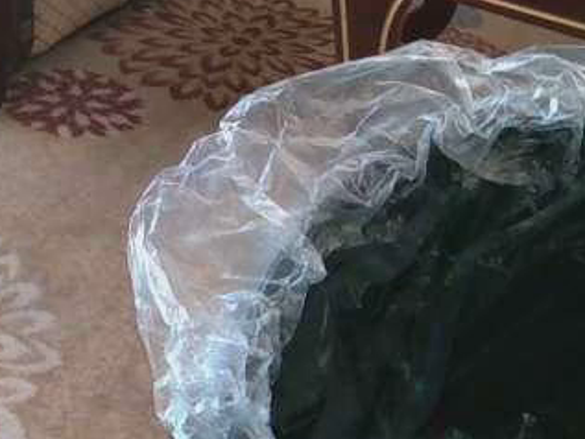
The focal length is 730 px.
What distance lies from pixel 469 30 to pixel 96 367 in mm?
1345

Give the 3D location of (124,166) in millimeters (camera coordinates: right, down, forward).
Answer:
(-237, -74, 1009)

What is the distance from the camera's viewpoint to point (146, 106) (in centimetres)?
116.4

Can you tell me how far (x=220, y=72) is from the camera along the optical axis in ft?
4.311

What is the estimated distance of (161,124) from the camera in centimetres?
112.6

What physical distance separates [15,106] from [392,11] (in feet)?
1.859

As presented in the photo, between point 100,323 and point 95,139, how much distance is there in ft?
1.247

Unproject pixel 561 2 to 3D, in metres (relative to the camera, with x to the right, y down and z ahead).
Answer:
(0.280, -0.228, 0.834)

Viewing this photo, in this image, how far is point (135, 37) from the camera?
1.357 meters

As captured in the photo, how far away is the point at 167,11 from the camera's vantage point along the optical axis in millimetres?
1484

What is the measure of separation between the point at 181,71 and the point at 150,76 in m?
0.064

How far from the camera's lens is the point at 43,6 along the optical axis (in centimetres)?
108.6

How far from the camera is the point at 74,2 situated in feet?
3.858

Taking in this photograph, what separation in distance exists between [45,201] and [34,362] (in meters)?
0.275

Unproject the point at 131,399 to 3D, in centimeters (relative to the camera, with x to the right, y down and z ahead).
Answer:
(-15.7, 17.6, 68.8)

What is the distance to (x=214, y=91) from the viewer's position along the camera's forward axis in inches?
49.49

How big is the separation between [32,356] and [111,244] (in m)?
0.207

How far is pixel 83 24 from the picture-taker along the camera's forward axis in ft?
4.064
